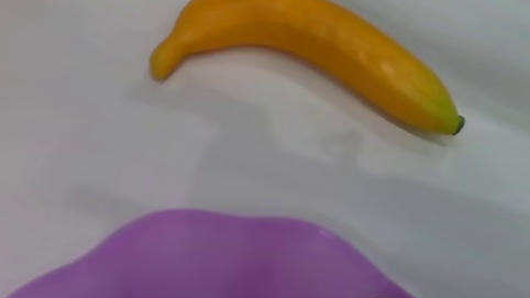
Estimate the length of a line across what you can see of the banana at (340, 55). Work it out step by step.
Physical span ≈ 14.2 cm
Opposite edges: (176, 23), (435, 74)
Apparent span = √((435 - 176)² + (74 - 23)²) = 264 px
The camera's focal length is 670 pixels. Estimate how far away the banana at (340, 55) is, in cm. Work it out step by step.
Depth = focal length × physical span / apparent span = 670 × 14.2 / 264 = 36.0 cm
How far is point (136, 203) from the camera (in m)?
0.32
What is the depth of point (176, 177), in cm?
33.2
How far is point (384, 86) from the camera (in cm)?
35.6
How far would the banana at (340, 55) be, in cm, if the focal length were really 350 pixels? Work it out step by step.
Depth = focal length × physical span / apparent span = 350 × 14.2 / 264 = 18.8 cm
